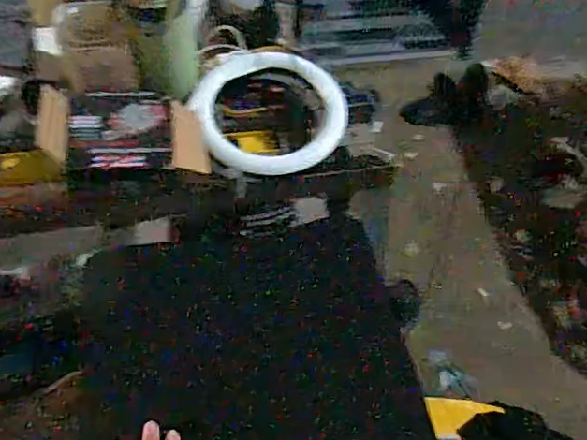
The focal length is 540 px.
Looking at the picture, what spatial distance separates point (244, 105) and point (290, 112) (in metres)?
0.080

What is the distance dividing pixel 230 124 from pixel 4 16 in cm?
43.6

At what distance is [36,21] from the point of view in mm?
1018

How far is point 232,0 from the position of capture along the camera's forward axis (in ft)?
3.679

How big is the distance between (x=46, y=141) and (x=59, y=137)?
0.058ft

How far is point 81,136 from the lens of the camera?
777 millimetres

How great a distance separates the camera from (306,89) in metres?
0.954

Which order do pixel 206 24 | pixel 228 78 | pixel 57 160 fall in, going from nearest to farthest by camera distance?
pixel 57 160
pixel 228 78
pixel 206 24

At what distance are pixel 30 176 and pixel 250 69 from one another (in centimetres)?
39.8

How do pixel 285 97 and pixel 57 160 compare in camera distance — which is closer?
pixel 57 160

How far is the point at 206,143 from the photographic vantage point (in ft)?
2.720

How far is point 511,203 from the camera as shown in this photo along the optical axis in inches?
29.89

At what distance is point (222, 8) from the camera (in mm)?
1115

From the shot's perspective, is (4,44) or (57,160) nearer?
(57,160)

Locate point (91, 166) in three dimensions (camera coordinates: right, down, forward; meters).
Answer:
(-0.277, -0.074, 0.765)

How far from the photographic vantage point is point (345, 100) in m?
0.897

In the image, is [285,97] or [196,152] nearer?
[196,152]

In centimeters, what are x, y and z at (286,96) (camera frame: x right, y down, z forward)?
(-1.3, -21.6, 95.8)

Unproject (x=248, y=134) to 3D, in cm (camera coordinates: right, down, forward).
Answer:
(-7.8, -15.0, 95.5)

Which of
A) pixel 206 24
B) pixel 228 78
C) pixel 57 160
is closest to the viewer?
pixel 57 160

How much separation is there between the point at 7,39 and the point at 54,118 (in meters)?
0.318

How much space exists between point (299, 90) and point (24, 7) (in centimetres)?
51.1

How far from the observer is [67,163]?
29.91 inches
